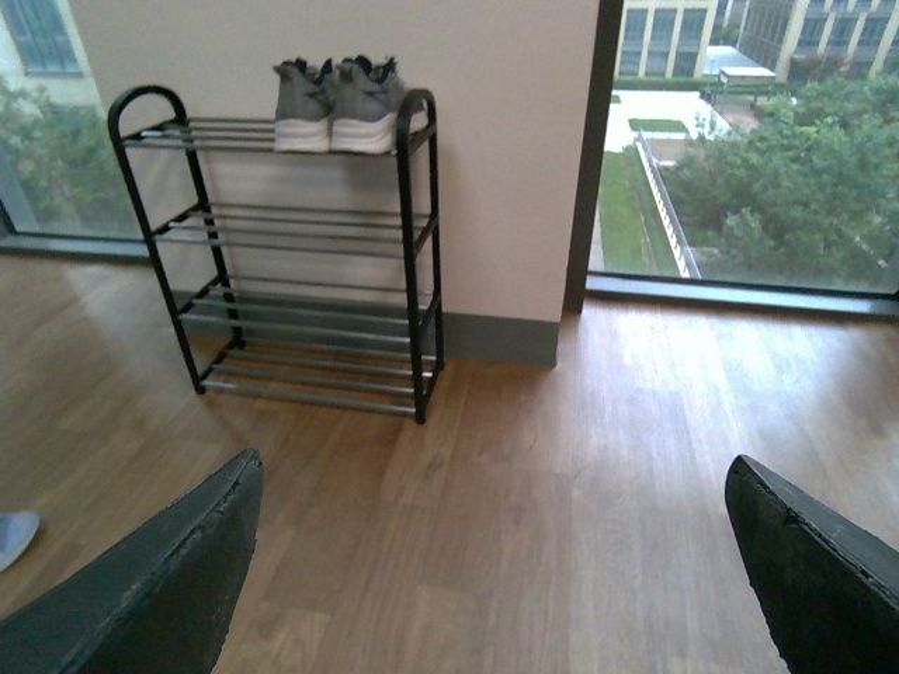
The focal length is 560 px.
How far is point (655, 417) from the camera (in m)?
1.102
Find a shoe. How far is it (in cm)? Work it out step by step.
Position in the image: (304, 87)
Opposite edges: (303, 61), (303, 150)
Size in the image = 150 - 61 = 89 px
Physical size ≈ 13.2 cm
Distance = focal length · physical size / size in the image = 560 · 13.2 / 89 = 83.1 cm
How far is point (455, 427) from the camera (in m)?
1.091
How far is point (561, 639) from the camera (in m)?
0.745
